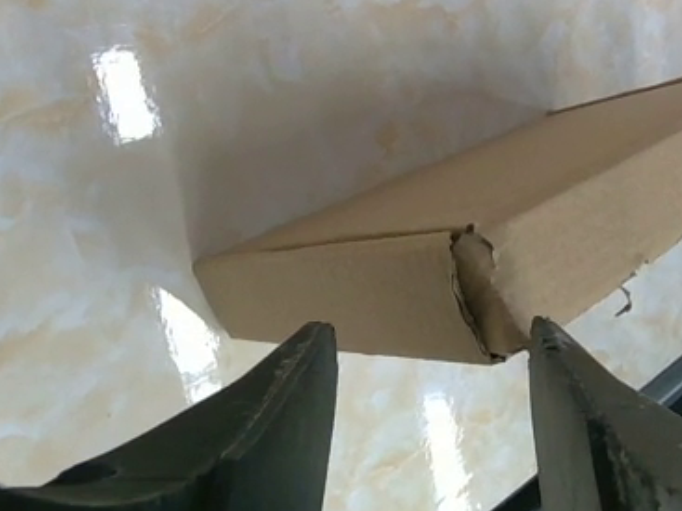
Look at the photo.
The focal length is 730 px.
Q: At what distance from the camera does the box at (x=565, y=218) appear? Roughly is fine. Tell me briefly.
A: Close to 7 in.
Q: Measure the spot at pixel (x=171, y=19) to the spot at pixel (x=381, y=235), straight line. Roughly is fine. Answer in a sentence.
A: I'd say 4 in.
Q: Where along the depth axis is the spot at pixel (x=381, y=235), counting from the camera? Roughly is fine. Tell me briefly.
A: Roughly 7 in.
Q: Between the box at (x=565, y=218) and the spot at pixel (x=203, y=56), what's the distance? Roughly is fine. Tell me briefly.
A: Estimated: 5 in.
